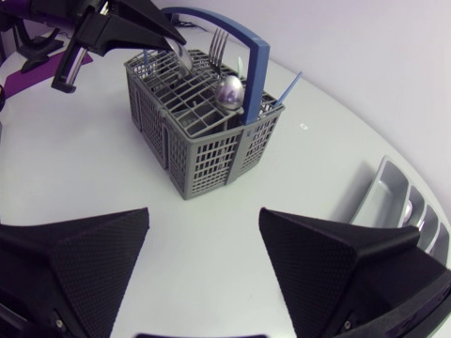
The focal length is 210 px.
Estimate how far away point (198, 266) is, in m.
0.23
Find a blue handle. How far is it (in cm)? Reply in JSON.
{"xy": [250, 47], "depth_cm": 17.5}
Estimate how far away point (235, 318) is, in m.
0.19
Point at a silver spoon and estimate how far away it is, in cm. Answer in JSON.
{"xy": [229, 91], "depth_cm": 19.6}
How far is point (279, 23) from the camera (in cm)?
62.1
